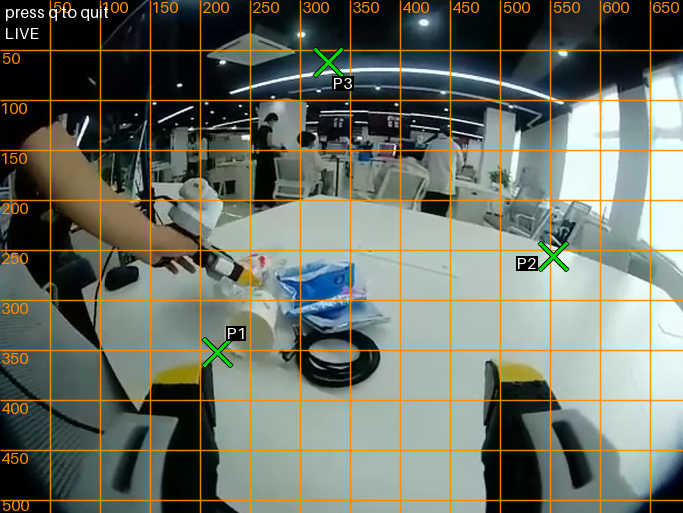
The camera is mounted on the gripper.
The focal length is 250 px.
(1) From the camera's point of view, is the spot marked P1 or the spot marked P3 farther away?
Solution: The spot marked P3
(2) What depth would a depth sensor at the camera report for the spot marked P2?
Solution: 71.9 cm
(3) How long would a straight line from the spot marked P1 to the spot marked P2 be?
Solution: 112.1 cm
